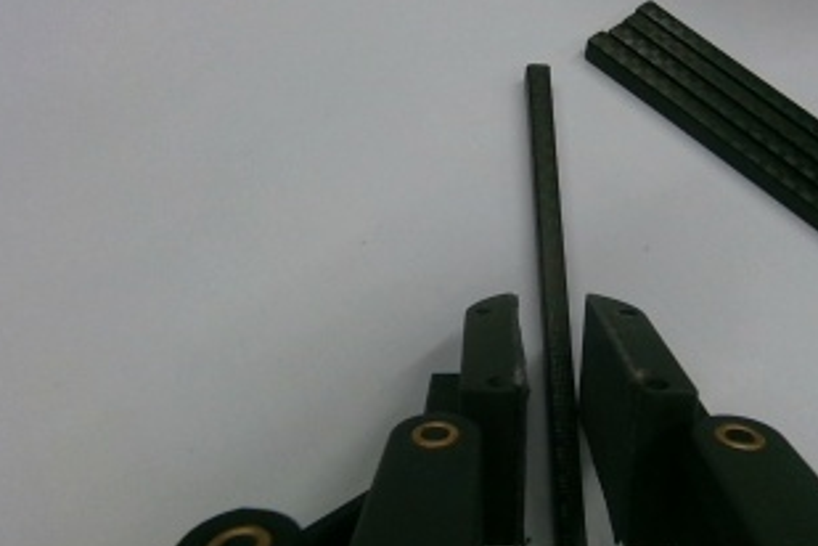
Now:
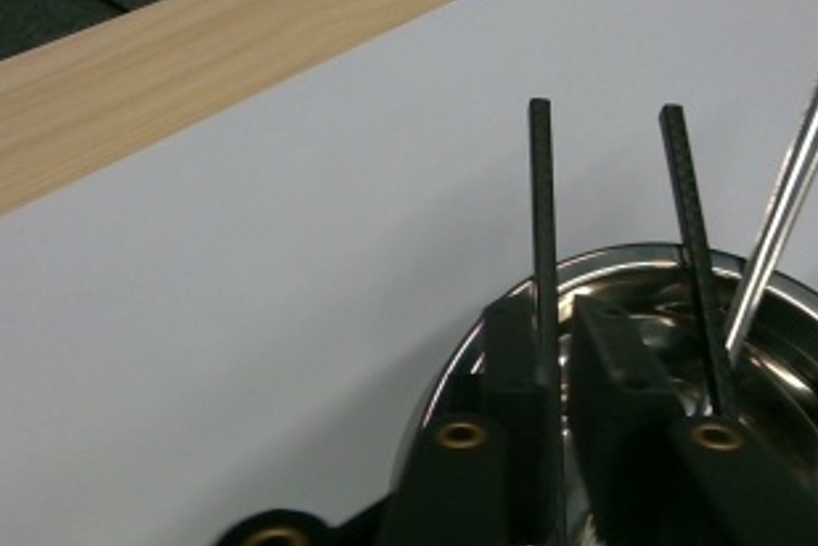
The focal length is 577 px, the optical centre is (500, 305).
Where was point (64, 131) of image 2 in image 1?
out of view
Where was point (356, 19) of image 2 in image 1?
out of view
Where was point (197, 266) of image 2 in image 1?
out of view
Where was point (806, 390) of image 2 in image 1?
out of view
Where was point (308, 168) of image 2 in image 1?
out of view
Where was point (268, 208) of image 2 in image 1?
out of view
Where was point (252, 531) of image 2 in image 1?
on the gripper
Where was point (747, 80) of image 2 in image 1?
out of view
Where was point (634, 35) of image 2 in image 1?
out of view
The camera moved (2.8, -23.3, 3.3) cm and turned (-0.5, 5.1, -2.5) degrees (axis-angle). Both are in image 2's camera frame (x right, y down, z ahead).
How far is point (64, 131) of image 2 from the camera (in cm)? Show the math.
Match in image 1: out of view, so can't triangulate
Estimated depth: about 24.1 cm
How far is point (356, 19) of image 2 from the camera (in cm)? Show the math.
Match in image 1: out of view, so can't triangulate
Estimated depth: about 28.4 cm
